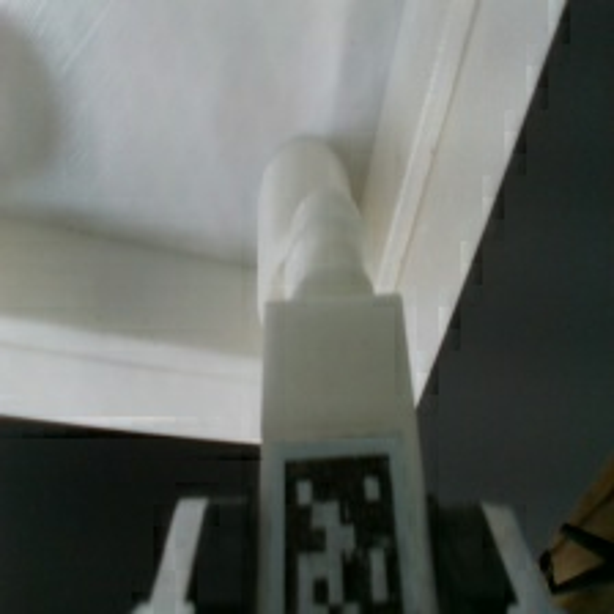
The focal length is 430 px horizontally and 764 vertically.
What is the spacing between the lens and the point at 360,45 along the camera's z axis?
132 millimetres

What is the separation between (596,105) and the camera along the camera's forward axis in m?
0.152

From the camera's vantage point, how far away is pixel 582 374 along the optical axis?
8.39 inches

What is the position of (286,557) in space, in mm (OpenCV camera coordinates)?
(-4, 23, 70)

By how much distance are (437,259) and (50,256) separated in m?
0.126

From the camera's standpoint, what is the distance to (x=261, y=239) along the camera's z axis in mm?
141

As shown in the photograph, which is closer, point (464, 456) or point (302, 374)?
point (302, 374)

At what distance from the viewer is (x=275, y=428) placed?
77 millimetres

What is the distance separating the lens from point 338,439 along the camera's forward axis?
76 mm

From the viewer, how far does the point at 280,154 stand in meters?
0.143

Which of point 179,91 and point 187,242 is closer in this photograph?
point 179,91

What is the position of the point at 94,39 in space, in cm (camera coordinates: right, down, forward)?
(-6.2, -4.2, 12.4)

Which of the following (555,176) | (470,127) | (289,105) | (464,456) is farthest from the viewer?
(464,456)

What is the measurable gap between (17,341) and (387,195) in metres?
0.116

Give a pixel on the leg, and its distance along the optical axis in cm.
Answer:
[338, 357], 8.0 cm

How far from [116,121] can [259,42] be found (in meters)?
0.047

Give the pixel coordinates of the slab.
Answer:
(138, 165)

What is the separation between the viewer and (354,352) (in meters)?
0.081
